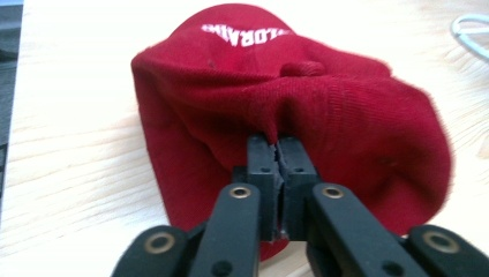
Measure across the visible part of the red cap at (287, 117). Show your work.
Physical size ≈ 16.7 cm
Edges: (141, 115), (437, 121)
Apparent size = √((437 - 141)² + (121 - 115)²) = 296 px
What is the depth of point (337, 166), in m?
0.121
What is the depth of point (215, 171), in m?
0.166
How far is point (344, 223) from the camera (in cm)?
5.9
